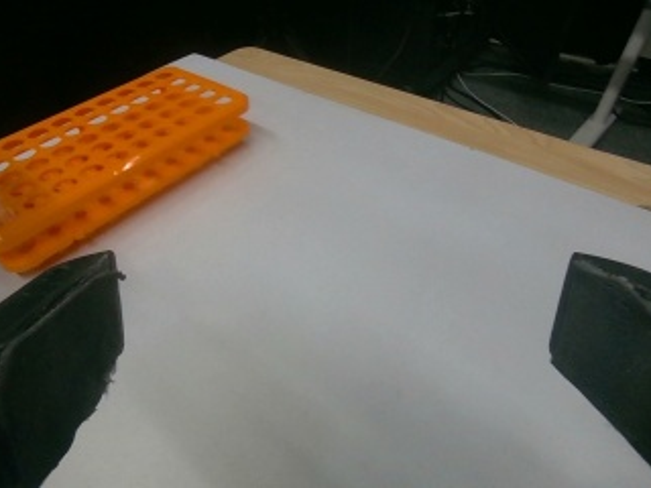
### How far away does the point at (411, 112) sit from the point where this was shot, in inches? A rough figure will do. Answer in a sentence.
The point at (411, 112) appears at a camera distance of 20 in.

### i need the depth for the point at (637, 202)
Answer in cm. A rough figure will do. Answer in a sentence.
In camera coordinates, the point at (637, 202) has a depth of 39 cm.

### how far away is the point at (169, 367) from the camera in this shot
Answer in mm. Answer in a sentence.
The point at (169, 367) lies at roughly 257 mm from the camera.

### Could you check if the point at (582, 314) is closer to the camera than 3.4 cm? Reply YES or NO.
NO

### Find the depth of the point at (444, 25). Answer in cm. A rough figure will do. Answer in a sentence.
The estimated depth of the point at (444, 25) from the camera is 163 cm.

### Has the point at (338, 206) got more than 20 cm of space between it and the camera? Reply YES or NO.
YES

